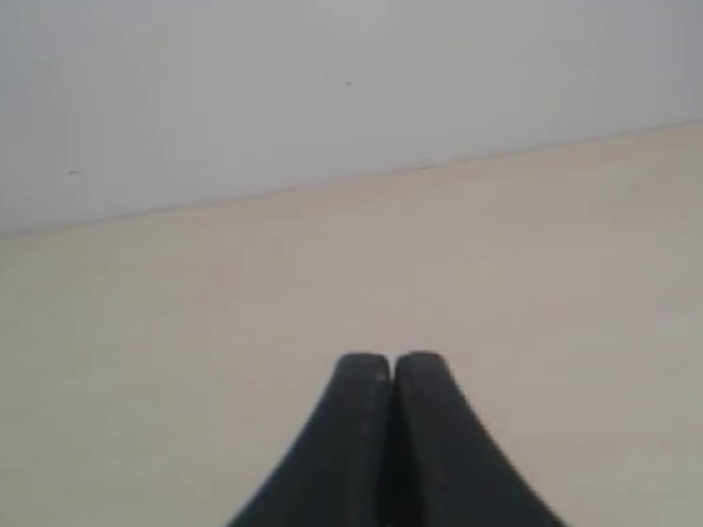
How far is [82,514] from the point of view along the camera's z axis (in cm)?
42.5

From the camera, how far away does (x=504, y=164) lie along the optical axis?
68.9 cm

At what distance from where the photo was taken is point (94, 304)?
0.58 m

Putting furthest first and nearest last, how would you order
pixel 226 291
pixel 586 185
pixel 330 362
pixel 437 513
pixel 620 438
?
pixel 586 185 → pixel 226 291 → pixel 330 362 → pixel 620 438 → pixel 437 513

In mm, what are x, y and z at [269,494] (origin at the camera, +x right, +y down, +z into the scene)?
(-7, 21, 86)

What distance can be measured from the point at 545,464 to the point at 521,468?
0.01 metres

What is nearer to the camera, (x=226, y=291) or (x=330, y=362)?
(x=330, y=362)

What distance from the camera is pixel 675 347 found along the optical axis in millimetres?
473

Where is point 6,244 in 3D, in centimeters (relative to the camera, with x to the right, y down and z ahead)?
(-24.4, -1.4, 66.8)

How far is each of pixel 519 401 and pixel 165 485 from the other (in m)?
0.17

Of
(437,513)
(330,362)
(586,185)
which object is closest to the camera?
(437,513)

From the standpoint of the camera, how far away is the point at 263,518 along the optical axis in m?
0.08

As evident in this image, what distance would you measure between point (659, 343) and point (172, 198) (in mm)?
374

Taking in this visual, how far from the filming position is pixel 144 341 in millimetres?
538

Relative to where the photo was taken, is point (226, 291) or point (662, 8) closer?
point (226, 291)

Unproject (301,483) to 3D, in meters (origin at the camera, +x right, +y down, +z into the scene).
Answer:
(-0.005, 0.020, 0.087)

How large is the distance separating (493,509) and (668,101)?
677mm

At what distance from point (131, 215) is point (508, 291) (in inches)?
12.04

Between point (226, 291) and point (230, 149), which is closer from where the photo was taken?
point (226, 291)

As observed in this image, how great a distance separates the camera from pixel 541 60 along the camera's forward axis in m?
0.67

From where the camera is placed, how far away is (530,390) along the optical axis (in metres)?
0.46

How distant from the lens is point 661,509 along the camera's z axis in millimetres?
385

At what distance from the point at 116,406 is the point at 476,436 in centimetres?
41.8
